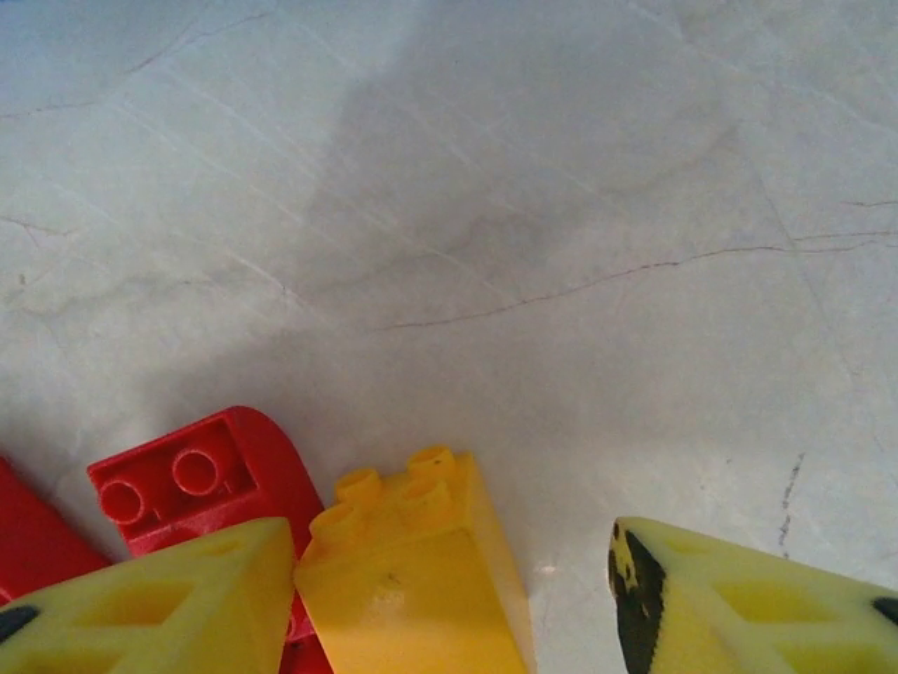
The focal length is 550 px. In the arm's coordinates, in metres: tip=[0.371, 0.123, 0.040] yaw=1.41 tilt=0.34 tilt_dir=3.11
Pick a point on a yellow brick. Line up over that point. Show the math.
Yellow brick: pixel (414, 576)
Going straight down, the gripper lands at: (451, 547)
Offset right in the image ≈ -0.006 m
Offset up in the image ≈ -0.003 m
Image right, in the arm's axes = (cos(yaw), sin(yaw)) = (cos(1.41), sin(1.41)) = (0.160, 0.987)
Image up, in the arm's axes = (-sin(yaw), cos(yaw)) = (-0.987, 0.160)
Move = offset right × image right + offset up × image up = -0.006 × (0.160, 0.987) + (-0.003) × (-0.987, 0.160) = (0.002, -0.006) m
Goal = tip + move = (0.371, 0.123) + (0.002, -0.006) = (0.373, 0.117) m
Length of the move = √(0.002² + (-0.006)²) = 0.006 m
Lined up before the move (within 0.02 m)? 0.006 < 0.02, so yes
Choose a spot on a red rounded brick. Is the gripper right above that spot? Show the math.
Red rounded brick: pixel (197, 485)
Going straight down, the gripper lands at: (451, 547)
Offset right in the image ≈ -0.047 m
Offset up in the image ≈ 0.008 m
Image right, in the arm's axes = (cos(yaw), sin(yaw)) = (cos(1.41), sin(1.41)) = (0.160, 0.987)
Image up, in the arm's axes = (-sin(yaw), cos(yaw)) = (-0.987, 0.160)
Move = offset right × image right + offset up × image up = -0.047 × (0.160, 0.987) + 0.008 × (-0.987, 0.160) = (-0.015, -0.045) m
Goal = tip + move = (0.371, 0.123) + (-0.015, -0.045) = (0.356, 0.078) m
Length of the move = √((-0.015)² + (-0.045)²) = 0.047 m
Lined up (within 0.02 m)? 0.047 ≥ 0.02, so no
